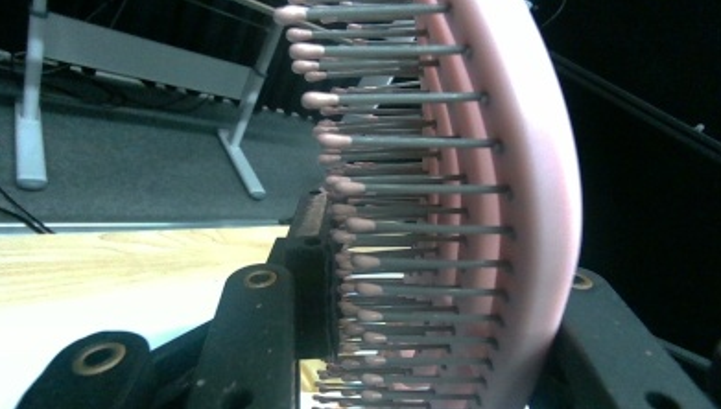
| pixel (89, 301) observed depth | 0.32 m |
| larger camera distance pixel (622, 151) or pixel (209, 72) | pixel (209, 72) |
| range to pixel (673, 284) | 0.97 m |
| pixel (220, 67) camera distance | 1.62 m |
| sensor-to-pixel (159, 183) distance | 1.44 m |
| pixel (89, 301) distance from pixel (89, 170) | 1.23 m |
| pixel (89, 170) depth value | 1.32 m |
| 3D distance between pixel (159, 183) and pixel (220, 67) | 0.54 m |
